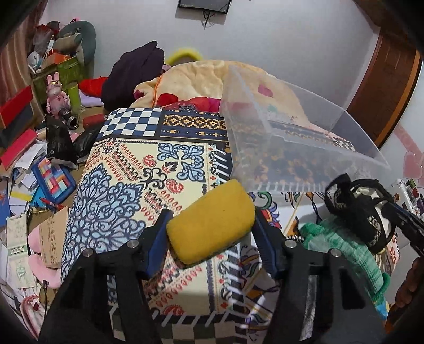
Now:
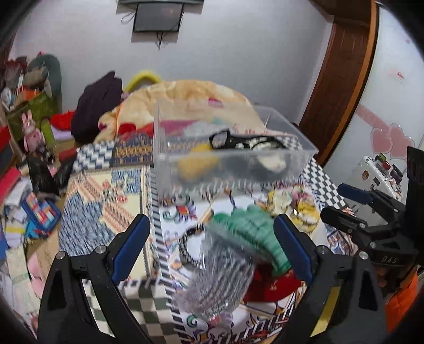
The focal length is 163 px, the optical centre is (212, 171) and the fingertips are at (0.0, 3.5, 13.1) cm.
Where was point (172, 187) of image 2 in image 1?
[254, 180]
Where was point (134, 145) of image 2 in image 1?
[190, 116]
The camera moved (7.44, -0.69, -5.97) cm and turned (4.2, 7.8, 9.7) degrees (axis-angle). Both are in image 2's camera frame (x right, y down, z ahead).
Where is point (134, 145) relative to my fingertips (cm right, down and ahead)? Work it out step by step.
Match in image 1: (190, 116)
Lens distortion: too large to triangulate
Estimated depth ≈ 28.4 cm
Right of the camera ≈ -14.8 cm
Down from the camera ≈ -4.8 cm
From the fingertips = (right, down, depth) − fingertips = (-14.8, -4.8, 28.4) − (0.0, 3.5, 13.1) = (-14.8, -8.3, 15.3) cm
Between the fingers? no
